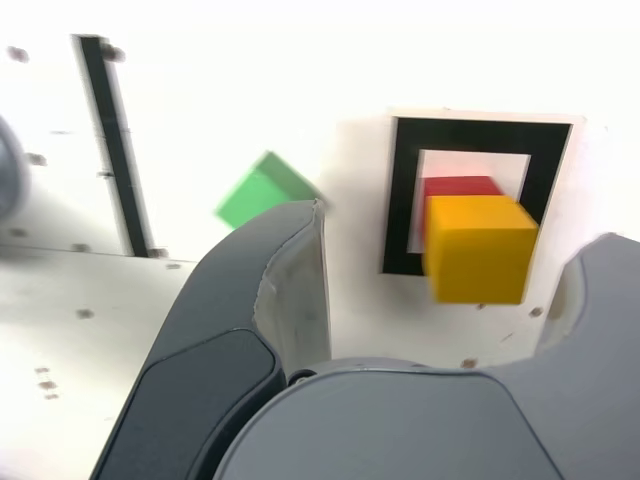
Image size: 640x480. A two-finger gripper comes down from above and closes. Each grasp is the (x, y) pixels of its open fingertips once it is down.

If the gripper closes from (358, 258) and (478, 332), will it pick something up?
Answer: No

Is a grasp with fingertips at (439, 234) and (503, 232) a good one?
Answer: No

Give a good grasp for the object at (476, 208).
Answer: [[395, 237], [551, 229]]

